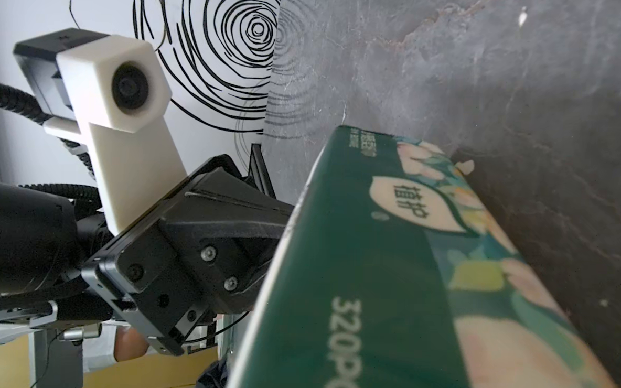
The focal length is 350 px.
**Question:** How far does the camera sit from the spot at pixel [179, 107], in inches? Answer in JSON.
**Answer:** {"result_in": 25.5}

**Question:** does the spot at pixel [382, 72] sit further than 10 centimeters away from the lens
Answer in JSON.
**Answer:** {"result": true}

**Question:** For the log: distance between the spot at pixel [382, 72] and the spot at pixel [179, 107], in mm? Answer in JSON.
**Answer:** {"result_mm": 505}

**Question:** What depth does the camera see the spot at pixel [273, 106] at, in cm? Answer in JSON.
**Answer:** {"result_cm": 55.2}

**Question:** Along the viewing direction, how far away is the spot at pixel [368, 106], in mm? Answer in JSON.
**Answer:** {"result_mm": 234}

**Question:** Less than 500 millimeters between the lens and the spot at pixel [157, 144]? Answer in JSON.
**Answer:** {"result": true}

